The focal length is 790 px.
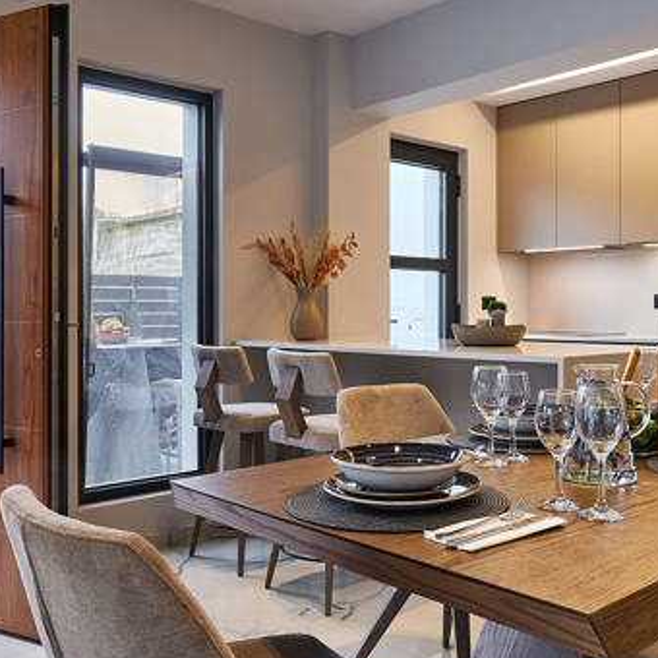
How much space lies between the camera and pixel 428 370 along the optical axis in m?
3.35

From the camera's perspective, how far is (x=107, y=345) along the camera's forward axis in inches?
147

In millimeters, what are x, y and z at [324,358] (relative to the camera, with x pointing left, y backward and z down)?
(11, -2834, 105)

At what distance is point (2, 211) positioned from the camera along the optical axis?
9.19 ft

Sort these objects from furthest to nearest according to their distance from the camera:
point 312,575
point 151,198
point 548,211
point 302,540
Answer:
point 548,211
point 151,198
point 312,575
point 302,540

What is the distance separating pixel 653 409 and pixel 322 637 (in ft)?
4.64

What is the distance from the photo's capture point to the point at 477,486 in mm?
1288

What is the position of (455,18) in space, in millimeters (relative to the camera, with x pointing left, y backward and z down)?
(-604, -3675, -1478)

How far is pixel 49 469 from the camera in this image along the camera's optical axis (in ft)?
8.88

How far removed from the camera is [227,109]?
3932 mm

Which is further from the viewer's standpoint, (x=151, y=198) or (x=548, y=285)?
(x=548, y=285)

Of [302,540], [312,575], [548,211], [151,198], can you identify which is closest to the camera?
[302,540]

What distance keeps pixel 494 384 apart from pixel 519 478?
0.64ft

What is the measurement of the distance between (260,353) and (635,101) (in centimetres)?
254

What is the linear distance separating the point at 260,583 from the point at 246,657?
1.78m

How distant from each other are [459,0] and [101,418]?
2538 millimetres

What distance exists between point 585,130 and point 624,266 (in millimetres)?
861

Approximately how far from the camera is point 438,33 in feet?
12.3

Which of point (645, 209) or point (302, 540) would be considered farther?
point (645, 209)

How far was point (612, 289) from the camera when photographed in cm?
478

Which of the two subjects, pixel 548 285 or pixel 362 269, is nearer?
pixel 362 269

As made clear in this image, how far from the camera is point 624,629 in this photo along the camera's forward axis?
82 centimetres

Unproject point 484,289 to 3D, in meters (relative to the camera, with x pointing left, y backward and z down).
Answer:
(-1.02, -5.08, -0.26)
